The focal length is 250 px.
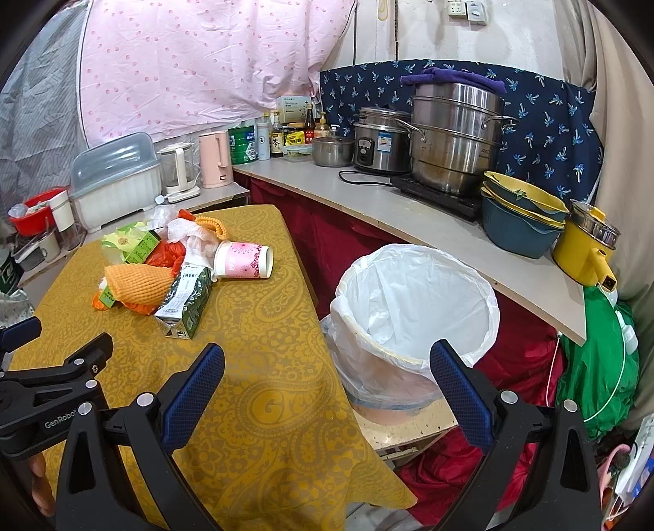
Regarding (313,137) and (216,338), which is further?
(313,137)

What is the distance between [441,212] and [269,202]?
0.65m

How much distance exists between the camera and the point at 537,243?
41.2cm

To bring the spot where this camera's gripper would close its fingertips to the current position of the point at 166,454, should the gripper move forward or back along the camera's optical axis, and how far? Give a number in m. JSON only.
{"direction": "back", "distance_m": 0.085}

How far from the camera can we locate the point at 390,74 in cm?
84.7

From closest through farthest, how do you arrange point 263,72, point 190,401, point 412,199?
1. point 190,401
2. point 412,199
3. point 263,72

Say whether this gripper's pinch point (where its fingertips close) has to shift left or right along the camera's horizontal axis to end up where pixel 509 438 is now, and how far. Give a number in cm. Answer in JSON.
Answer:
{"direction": "right", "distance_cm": 4.9}

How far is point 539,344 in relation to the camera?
1.378 feet

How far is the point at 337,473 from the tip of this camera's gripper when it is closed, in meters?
0.15

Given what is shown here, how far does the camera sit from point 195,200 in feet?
2.74

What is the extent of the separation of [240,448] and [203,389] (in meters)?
0.17

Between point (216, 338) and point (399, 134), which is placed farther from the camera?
point (399, 134)

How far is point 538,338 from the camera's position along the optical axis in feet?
1.36

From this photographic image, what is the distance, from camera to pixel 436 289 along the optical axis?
45.9 cm

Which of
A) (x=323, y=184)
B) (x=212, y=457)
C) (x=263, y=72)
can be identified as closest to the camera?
(x=212, y=457)

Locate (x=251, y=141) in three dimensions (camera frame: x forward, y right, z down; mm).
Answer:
(1040, -363, -632)

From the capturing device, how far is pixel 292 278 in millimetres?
411

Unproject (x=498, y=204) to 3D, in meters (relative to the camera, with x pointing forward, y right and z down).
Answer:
(0.437, 0.361, -0.149)

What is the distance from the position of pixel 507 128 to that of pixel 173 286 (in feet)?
3.59

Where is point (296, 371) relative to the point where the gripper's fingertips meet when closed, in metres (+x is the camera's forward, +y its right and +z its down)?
(0.142, -0.038, 0.073)

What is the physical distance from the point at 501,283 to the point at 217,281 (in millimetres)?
490

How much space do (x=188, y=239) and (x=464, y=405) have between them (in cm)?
43.7

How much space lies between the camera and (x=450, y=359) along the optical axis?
0.09 metres

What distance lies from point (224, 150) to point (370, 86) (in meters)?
0.75

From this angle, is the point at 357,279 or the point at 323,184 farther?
the point at 323,184

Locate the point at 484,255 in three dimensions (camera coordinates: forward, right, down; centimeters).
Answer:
(44.3, 31.6, -3.8)

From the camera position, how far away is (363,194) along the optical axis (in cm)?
68.9
